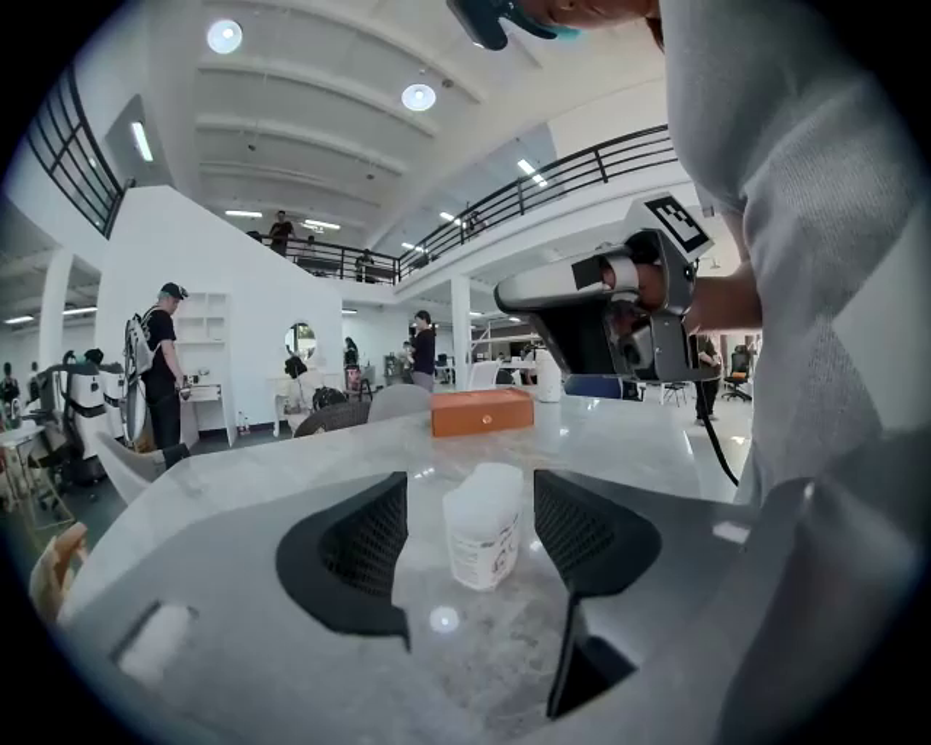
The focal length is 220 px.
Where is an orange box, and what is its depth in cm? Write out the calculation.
Pixel: (473, 412)
Edges: (432, 416), (533, 408)
Span in pixels = √((533 − 432)² + (416 − 408)²) = 101 px
Physical span ≈ 23.5 cm
Depth = focal length × physical span ÷ span in pixels = 220 × 23.5 ÷ 101 = 51.2 cm
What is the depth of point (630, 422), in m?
0.473
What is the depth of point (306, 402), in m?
2.056
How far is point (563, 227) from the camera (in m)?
2.389
